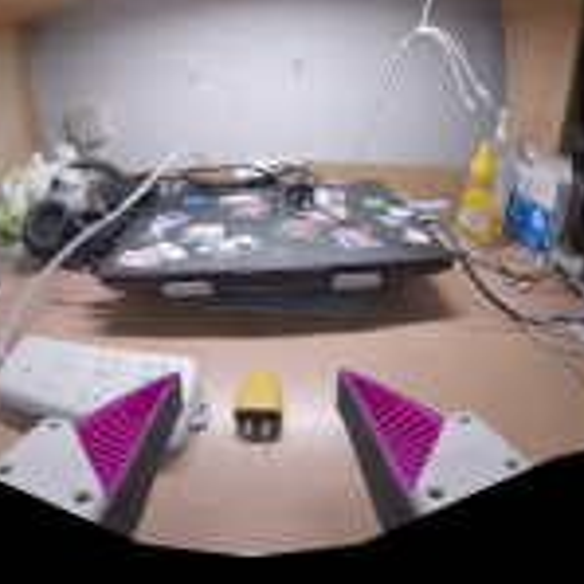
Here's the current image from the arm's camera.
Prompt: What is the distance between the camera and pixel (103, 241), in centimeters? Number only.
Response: 39.9

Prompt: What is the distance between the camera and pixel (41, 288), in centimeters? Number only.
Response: 36.5

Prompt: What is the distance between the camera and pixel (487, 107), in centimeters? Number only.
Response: 62.4

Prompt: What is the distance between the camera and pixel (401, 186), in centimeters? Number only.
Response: 55.8

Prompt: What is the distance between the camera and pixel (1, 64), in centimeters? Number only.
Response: 35.0

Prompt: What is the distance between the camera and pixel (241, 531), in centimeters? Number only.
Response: 16.8

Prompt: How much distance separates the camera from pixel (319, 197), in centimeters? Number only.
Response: 44.4

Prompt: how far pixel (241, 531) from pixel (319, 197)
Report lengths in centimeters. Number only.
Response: 39.3

